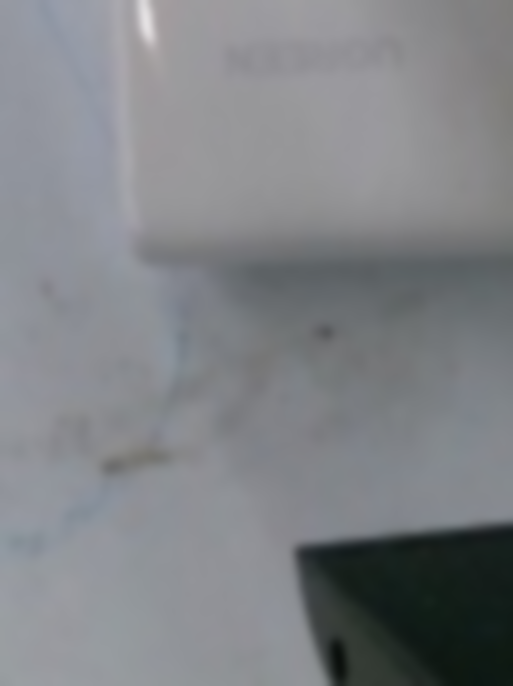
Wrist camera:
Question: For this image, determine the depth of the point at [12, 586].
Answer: around 173 mm

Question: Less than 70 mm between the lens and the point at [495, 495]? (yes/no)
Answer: no

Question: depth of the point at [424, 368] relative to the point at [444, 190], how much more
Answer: around 30 mm

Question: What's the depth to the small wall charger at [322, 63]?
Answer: around 125 mm

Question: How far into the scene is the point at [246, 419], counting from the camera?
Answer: around 161 mm

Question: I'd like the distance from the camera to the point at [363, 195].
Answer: around 126 mm

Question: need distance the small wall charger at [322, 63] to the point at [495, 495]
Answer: around 67 mm

